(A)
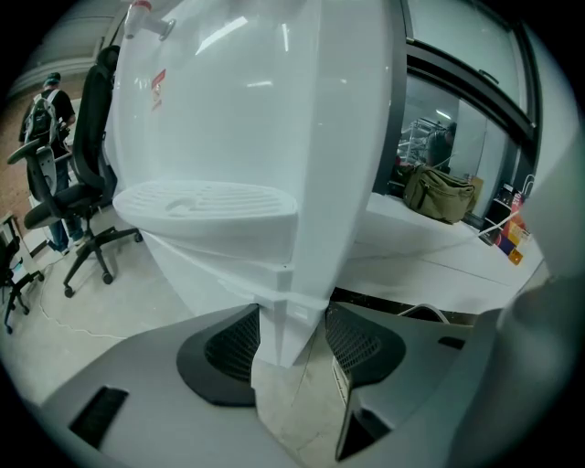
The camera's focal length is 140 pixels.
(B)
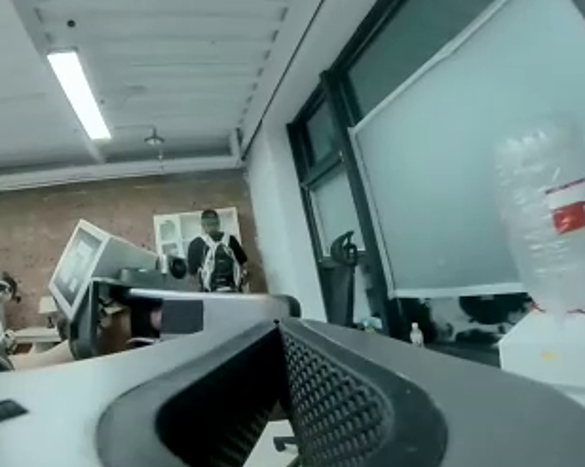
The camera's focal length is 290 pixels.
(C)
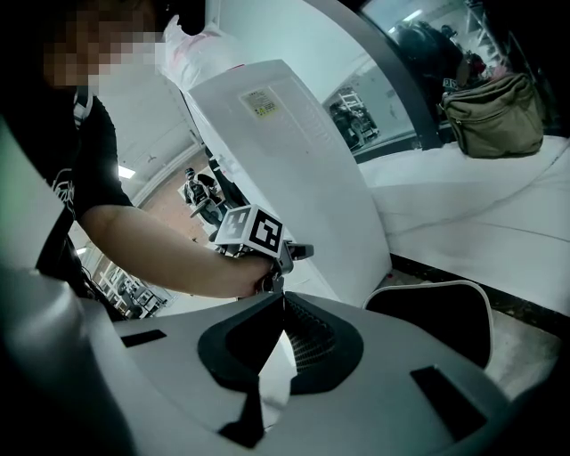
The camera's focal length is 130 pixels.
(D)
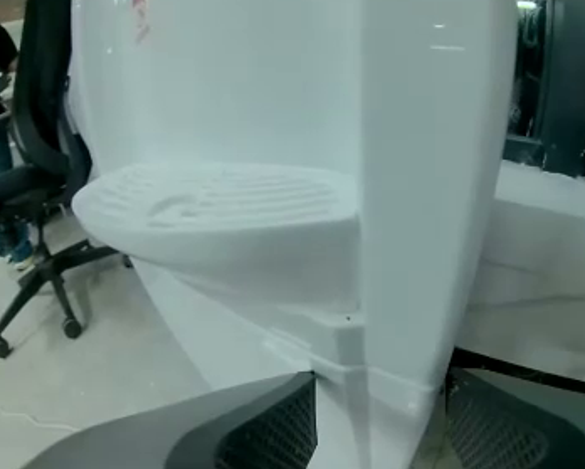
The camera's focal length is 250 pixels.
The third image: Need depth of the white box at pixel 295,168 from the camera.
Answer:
27.9 cm.
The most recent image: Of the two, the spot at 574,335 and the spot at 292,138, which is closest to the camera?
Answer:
The spot at 292,138.
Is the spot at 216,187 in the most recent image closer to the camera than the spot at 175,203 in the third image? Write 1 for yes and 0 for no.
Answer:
1
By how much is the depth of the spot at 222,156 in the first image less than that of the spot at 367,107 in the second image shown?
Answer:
186.3 cm.
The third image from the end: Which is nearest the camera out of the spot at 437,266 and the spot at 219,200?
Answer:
The spot at 437,266.
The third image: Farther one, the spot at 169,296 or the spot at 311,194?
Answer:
The spot at 169,296.
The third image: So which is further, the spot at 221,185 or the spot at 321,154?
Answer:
The spot at 221,185.
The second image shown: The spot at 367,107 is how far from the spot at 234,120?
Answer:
195.2 cm.
